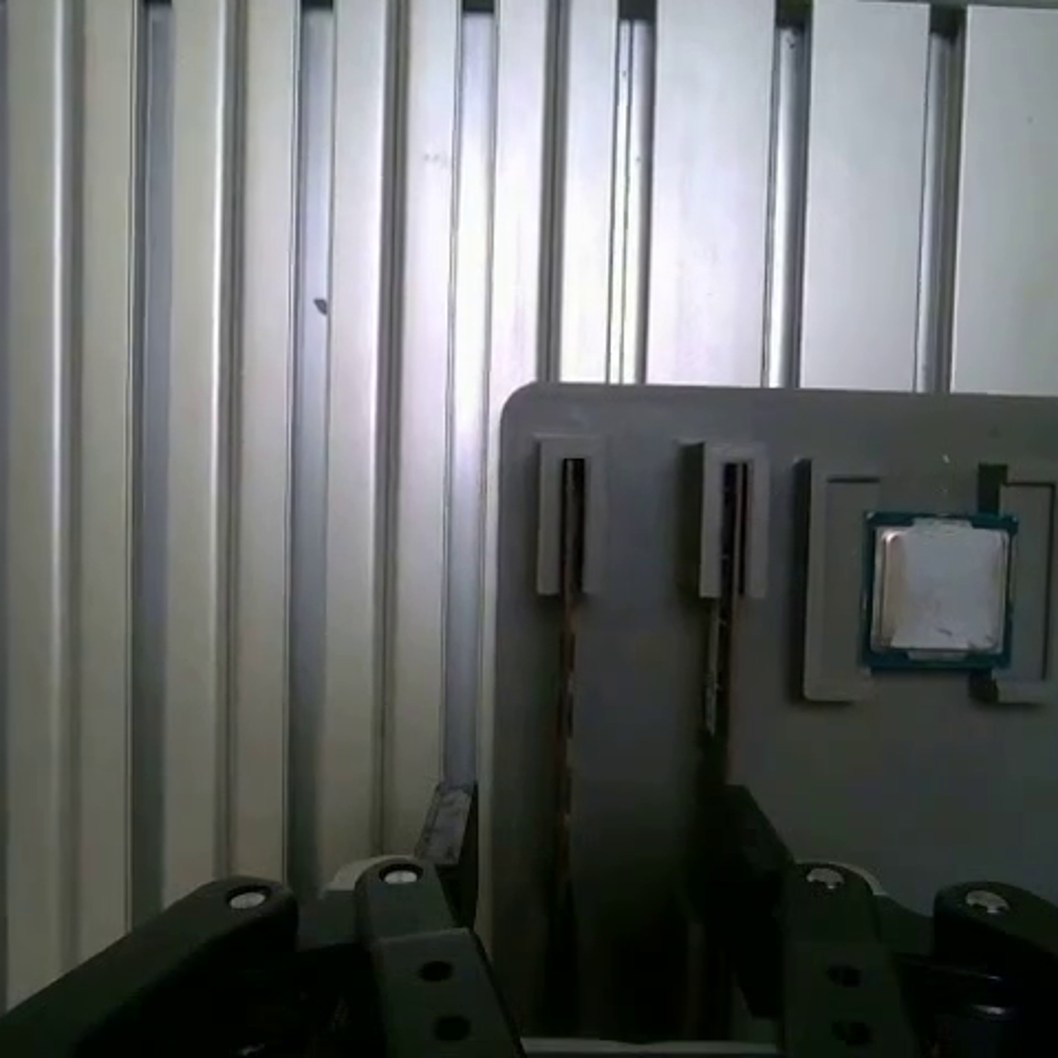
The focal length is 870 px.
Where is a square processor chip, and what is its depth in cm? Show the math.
Pixel: (937, 578)
Endpoints: (937, 666), (941, 516)
Size in pixels = sqrt((941 - 937)^2 + (666 - 516)^2) = 150 px
Real size ≈ 3.6 cm
Distance = focal length * real size / size in pixels = 870 * 3.6 / 150 = 20.9 cm
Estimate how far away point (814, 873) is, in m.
0.111
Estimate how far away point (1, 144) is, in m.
0.214
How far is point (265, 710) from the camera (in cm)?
22.1
